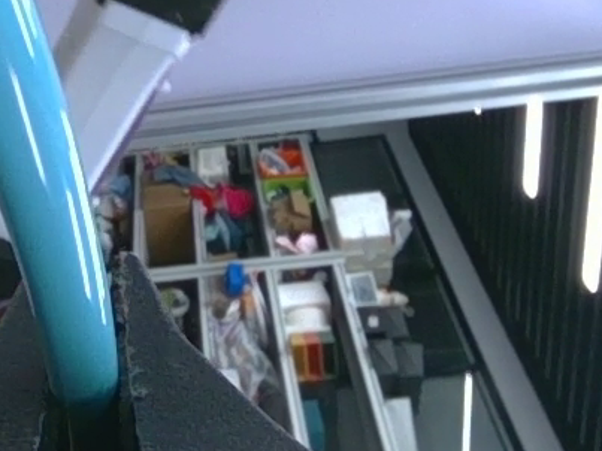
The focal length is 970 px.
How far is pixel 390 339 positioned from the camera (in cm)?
505.0

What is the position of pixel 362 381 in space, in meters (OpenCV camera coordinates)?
(0.259, 0.735, 4.865)

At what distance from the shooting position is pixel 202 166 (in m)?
6.349

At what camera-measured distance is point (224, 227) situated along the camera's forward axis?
597.2 cm

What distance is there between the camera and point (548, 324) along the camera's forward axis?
495.7 centimetres

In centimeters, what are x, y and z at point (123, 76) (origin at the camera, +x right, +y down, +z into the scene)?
(-9.2, -7.7, 49.2)

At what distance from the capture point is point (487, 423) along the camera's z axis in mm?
4939

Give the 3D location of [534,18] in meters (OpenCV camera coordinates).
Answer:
(0.193, -0.178, 0.871)

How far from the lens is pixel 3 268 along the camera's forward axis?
55.4 cm

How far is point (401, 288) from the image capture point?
18.046 ft

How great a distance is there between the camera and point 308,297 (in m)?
5.365

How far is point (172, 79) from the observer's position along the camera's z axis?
2.791 feet
